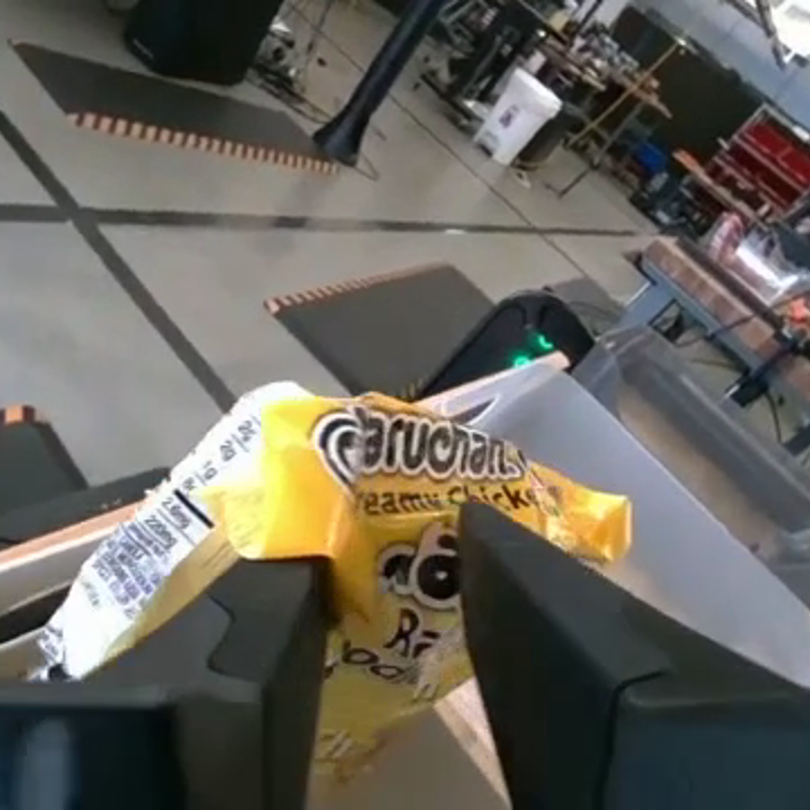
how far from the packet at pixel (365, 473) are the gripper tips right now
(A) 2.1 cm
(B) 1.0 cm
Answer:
(A)
